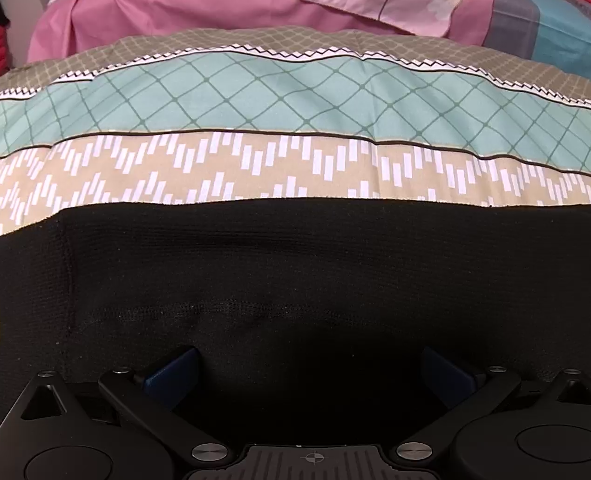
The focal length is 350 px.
nearer item, pixel (x=159, y=384) vs pixel (x=283, y=324) - Pixel (x=159, y=384).
pixel (x=278, y=22) distance from viewpoint - 22.1 inches.
sensor-to-pixel (x=41, y=176) distance - 7.2 inches.
greater camera distance (pixel (x=549, y=274), pixel (x=567, y=45)) - Pixel (x=567, y=45).
viewer distance to pixel (x=558, y=106) - 8.3 inches.
